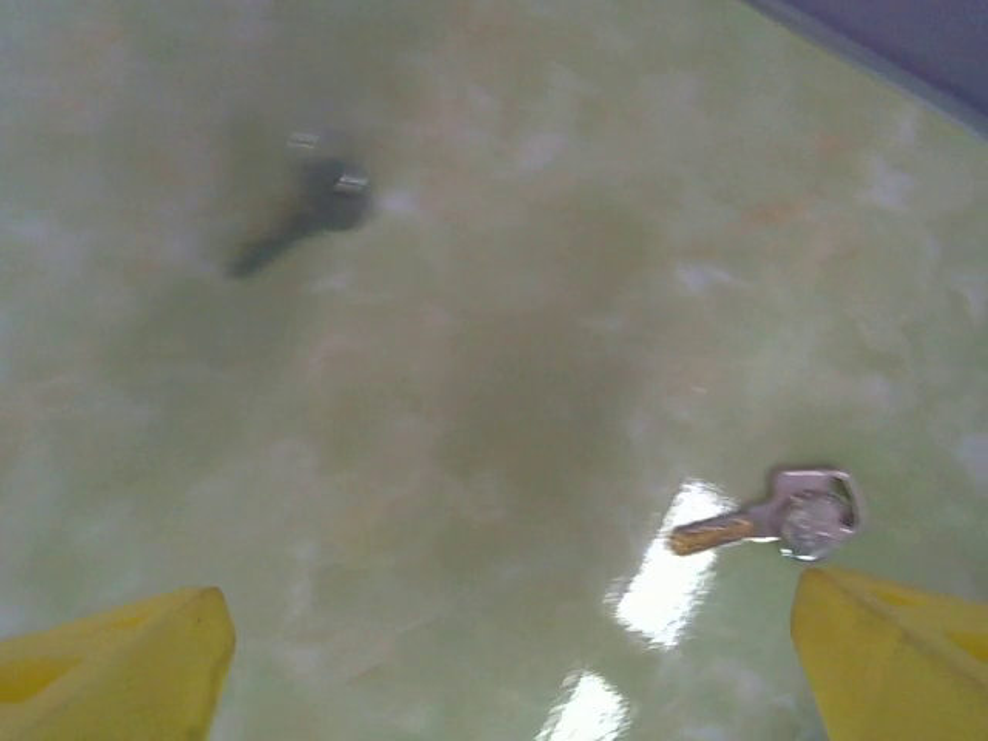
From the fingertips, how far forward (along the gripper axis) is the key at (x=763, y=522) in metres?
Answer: roughly 0.06 metres
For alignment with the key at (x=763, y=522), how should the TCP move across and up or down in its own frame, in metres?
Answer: 0.07 metres to the right, 0.04 metres down
